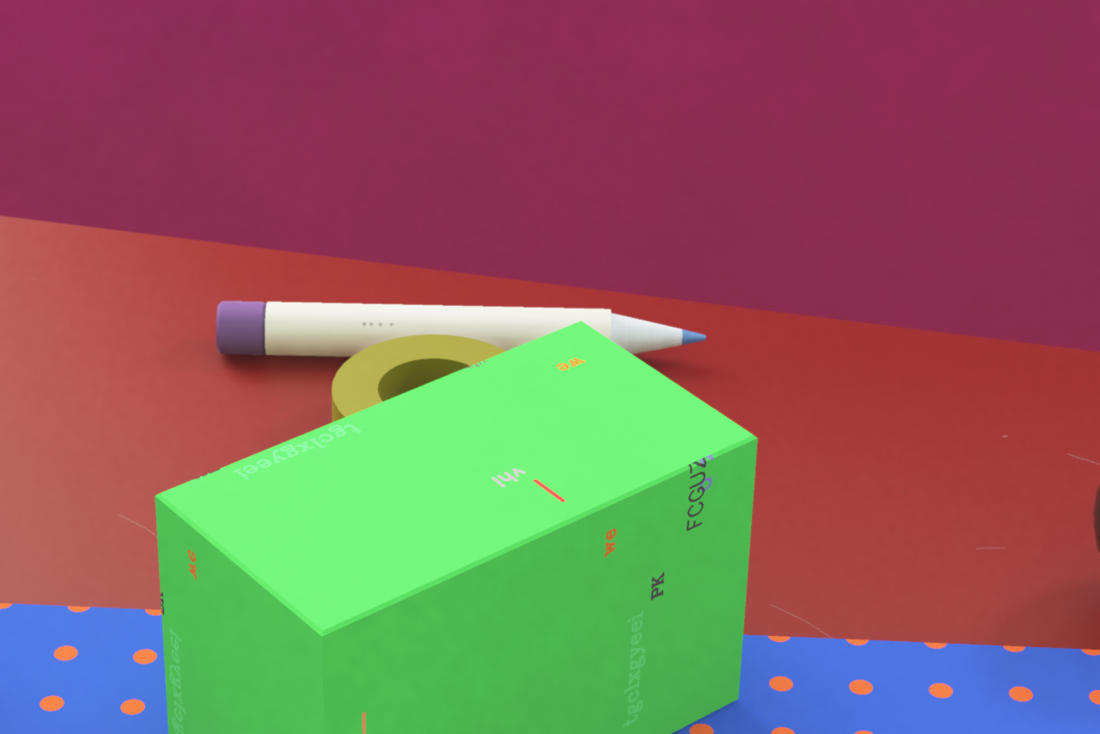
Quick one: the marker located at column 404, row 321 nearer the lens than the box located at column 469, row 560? No
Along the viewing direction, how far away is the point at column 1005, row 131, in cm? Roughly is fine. 115
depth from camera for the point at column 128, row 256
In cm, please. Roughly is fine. 96
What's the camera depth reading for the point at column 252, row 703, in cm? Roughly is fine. 70
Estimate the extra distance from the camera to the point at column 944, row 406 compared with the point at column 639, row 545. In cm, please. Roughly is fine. 18
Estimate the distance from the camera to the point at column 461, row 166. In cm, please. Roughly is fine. 121
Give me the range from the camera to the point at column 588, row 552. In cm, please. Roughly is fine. 71
